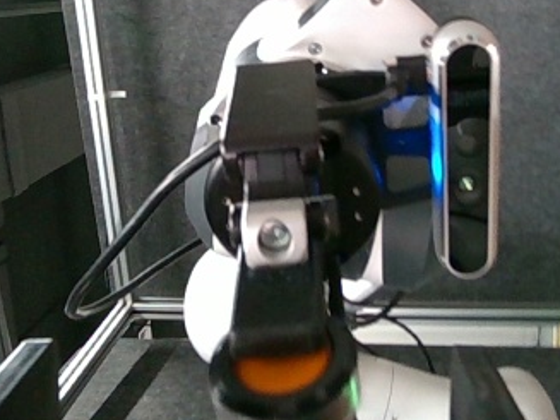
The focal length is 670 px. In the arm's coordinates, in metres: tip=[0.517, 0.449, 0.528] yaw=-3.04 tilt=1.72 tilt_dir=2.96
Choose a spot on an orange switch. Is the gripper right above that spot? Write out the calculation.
Orange switch: at (288, 381)
Spot straight below the gripper: right of the picture
Gap right in the picture ≈ 0.012 m, ignoring height (the point only appears left of the landing spot because of the viewpoint)
Gap up in the picture ≈ 0.007 m
Picture right, in the arm's axes = (cos(yaw), sin(yaw)) = (cos(-3.04), sin(-3.04)) = (-0.995, -0.101)
Picture up, in the arm's axes = (-sin(yaw), cos(yaw)) = (0.101, -0.995)
Move = gap right × picture right + gap up × picture up = 0.012 × (-0.995, -0.101) + 0.007 × (0.101, -0.995) = (-0.011, -0.008) m
Goal = tip + move = (0.517, 0.449) + (-0.011, -0.008) = (0.506, 0.441) m
Distance to move = √((-0.011)² + (-0.008)²) = 0.014 m
Lined up (within 0.02 m)? 0.014 < 0.02, so yes
